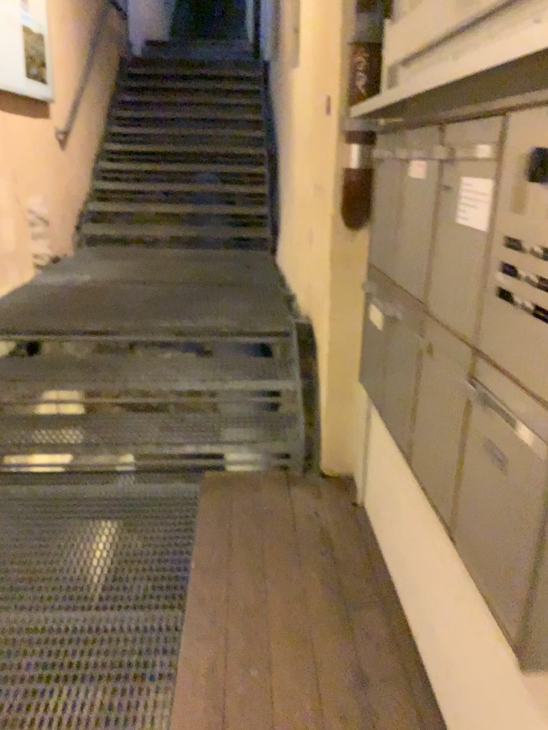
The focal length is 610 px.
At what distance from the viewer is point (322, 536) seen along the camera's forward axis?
86.3 inches

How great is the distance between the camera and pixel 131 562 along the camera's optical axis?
2.04m

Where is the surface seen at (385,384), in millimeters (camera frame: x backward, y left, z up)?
(-1742, -320, -80)

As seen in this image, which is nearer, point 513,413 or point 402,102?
point 513,413

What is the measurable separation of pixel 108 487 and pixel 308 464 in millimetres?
836

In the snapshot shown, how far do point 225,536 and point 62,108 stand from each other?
374 centimetres

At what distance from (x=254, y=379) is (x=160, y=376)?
44 centimetres

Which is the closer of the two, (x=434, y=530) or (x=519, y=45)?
(x=519, y=45)

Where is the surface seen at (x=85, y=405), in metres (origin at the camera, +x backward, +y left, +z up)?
(-2.70, 0.83, -0.21)

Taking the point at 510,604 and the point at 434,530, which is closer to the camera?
the point at 510,604

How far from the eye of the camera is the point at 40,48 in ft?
13.3

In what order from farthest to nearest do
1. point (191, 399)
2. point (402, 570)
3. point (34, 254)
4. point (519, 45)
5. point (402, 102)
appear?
point (34, 254) > point (191, 399) > point (402, 570) > point (402, 102) > point (519, 45)

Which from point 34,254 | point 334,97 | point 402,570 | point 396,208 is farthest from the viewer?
point 34,254

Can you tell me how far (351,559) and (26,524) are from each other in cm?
118

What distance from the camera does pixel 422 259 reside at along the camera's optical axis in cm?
140

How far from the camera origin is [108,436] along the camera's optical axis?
2.60 metres

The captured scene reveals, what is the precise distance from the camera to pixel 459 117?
1182 millimetres

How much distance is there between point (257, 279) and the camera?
4.16 m

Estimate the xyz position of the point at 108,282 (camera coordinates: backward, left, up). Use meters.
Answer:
(-3.88, 1.04, 0.47)

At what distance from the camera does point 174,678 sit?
1589 mm

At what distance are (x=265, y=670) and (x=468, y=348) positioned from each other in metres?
1.04

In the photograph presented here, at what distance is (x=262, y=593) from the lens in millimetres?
1896

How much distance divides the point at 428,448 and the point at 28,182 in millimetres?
3567
